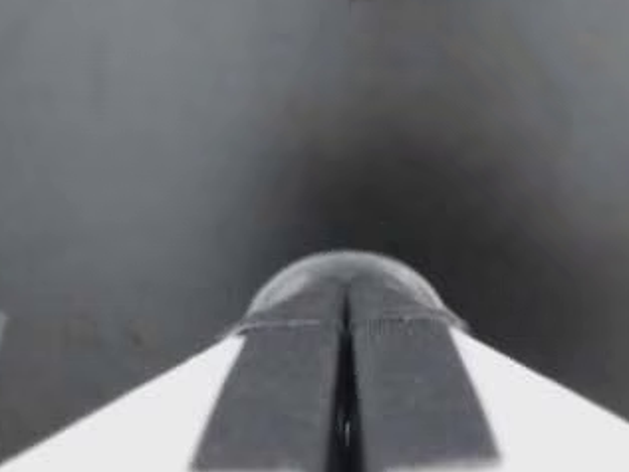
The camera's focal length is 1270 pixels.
The picture puts point (106, 181) at a depth of 33 centimeters.
The picture puts point (74, 407) at a depth of 29 centimeters.
The picture puts point (175, 292) at a depth of 31 centimeters.
The picture puts point (624, 334) at a depth of 30 centimeters.
The picture puts point (260, 114) at a depth of 34 centimeters.
The picture puts point (247, 296) at a depth of 31 centimeters.
